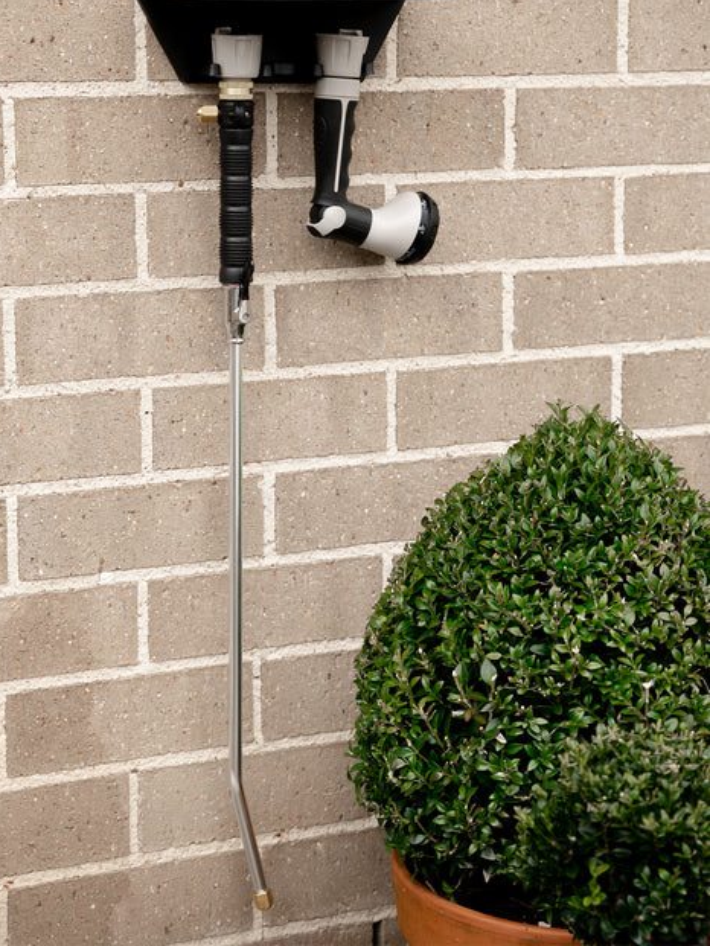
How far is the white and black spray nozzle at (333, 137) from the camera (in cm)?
335.8
